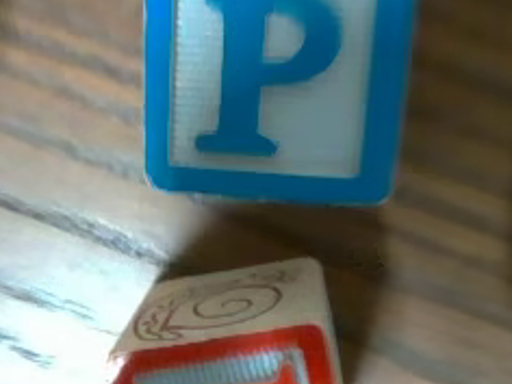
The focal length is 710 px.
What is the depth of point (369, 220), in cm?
11.6
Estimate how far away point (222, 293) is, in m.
0.108
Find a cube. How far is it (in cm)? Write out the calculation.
Location: (280, 1)
Edge pixels: (146, 52), (406, 71)
Apparent span = √((406 − 146)² + (71 − 52)²) = 261 px
True span ≈ 3.0 cm
Distance from the camera = focal length × true span ÷ apparent span = 710 × 3.0 ÷ 261 = 8.2 cm
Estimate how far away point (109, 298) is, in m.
0.122
